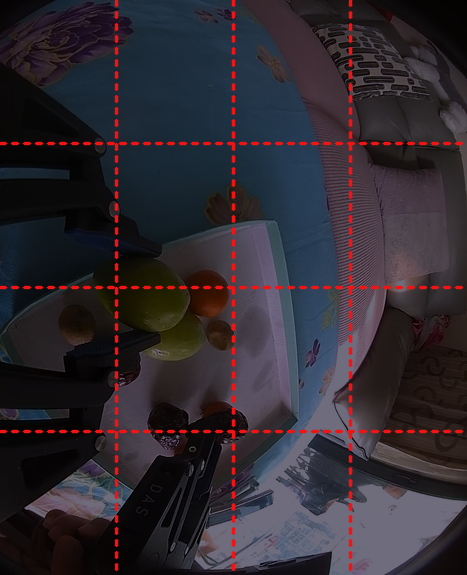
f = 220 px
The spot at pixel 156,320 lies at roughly 104 millimeters from the camera.
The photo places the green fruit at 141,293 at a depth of 98 millimeters.
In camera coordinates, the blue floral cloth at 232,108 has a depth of 179 millimeters.
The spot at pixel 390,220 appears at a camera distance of 496 millimeters.
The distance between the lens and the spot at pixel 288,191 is 242 millimeters.
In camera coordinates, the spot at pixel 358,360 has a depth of 509 millimeters.
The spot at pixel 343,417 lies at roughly 478 millimeters from the camera.
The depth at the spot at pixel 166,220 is 162 millimeters.
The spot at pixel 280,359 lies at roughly 258 millimeters from the camera.
